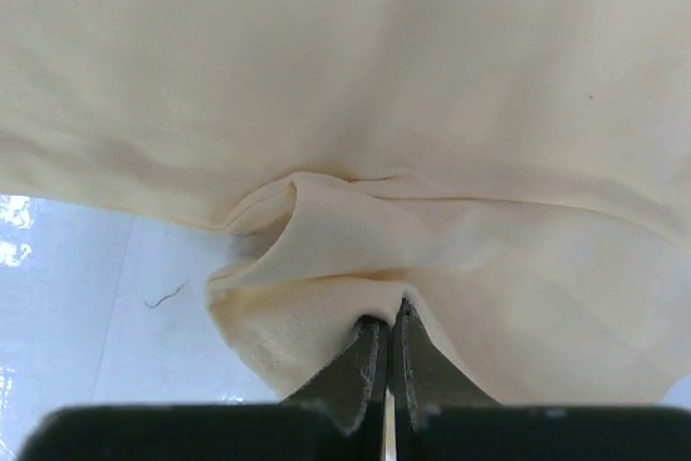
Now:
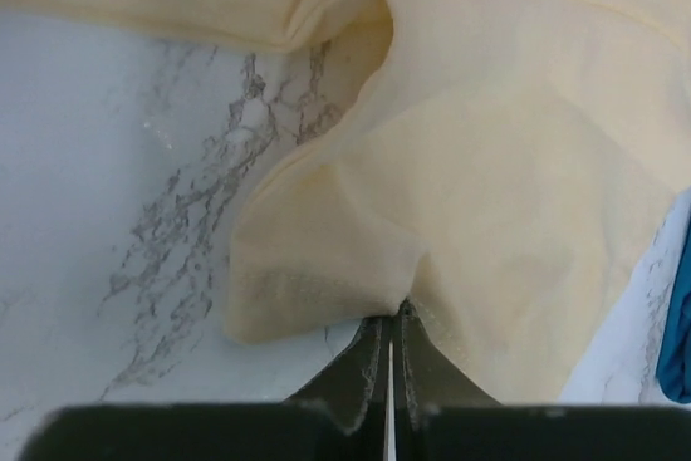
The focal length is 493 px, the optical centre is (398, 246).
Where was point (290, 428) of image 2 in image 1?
on the gripper
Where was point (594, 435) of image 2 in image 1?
on the gripper
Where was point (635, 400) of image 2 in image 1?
out of view
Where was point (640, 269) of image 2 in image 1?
out of view
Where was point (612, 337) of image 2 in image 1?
out of view
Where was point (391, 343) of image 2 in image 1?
on the gripper
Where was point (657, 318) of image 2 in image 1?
out of view
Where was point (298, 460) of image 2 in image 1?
on the gripper
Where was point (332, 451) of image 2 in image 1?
on the gripper
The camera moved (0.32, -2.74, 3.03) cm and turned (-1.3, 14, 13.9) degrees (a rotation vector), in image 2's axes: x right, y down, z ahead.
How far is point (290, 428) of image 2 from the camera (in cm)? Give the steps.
Match in image 1: it moves with the camera, so can't triangulate
Depth ≈ 3.3 cm
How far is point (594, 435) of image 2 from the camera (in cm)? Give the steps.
Match in image 1: it moves with the camera, so can't triangulate
Depth ≈ 3.2 cm
